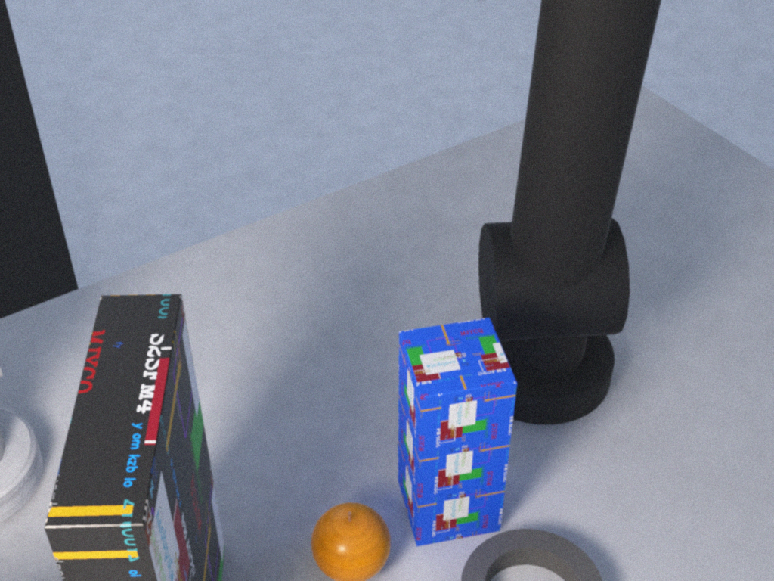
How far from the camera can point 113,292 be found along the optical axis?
1153 millimetres

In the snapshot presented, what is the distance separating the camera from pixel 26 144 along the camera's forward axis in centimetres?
207.0

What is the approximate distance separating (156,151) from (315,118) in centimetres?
45.1

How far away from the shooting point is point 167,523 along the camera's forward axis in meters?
0.654

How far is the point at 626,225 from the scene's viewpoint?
4.057 feet

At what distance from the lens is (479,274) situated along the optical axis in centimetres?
102.3

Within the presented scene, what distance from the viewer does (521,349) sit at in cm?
99.7

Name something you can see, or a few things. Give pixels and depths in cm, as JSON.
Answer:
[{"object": "box", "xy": [137, 455], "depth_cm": 61.9}]

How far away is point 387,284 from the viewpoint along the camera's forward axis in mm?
1162

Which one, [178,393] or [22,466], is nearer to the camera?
[178,393]

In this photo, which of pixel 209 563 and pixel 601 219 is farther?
pixel 601 219

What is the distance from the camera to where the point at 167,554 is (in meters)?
0.652

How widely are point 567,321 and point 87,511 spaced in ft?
1.593

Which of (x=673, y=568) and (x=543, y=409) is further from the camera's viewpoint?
(x=543, y=409)

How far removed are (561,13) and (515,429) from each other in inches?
16.37

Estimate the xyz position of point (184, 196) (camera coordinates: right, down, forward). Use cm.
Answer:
(-51.6, -24.0, 278.0)

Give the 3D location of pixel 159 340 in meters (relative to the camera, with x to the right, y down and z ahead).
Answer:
(-0.144, 0.031, 0.689)

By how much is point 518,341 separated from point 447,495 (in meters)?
0.181
